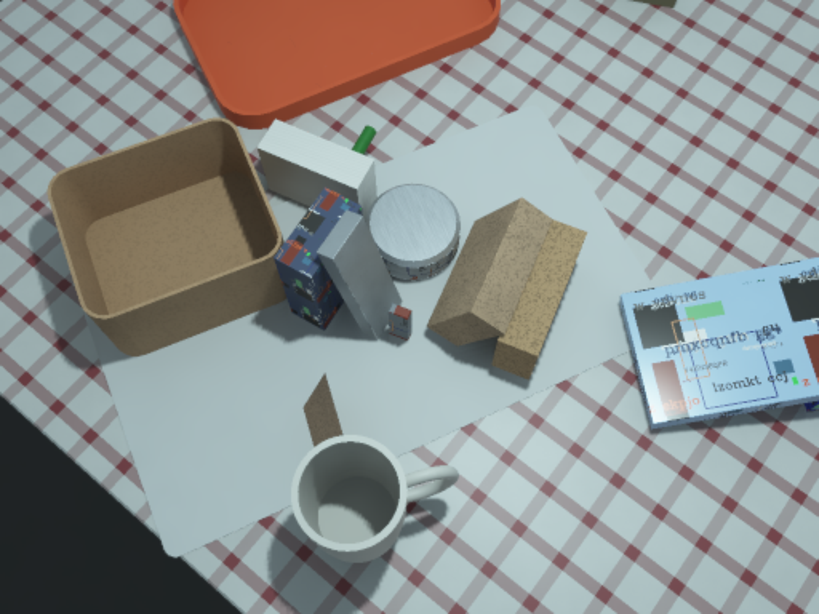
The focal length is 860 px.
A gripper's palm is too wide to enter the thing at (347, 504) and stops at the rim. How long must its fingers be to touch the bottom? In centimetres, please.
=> 9.8 cm
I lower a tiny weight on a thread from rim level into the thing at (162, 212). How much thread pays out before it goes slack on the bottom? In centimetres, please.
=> 8.3 cm
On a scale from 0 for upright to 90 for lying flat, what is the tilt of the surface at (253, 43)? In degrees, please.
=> 90 deg
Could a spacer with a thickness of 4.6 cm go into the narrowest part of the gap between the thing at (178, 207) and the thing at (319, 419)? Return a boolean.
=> true
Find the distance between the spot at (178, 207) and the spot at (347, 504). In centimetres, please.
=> 32.3 cm
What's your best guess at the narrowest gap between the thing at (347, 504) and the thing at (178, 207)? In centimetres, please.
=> 16.2 cm
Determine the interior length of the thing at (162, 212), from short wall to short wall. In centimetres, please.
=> 16.2 cm
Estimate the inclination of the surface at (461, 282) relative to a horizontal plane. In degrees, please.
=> 61 deg
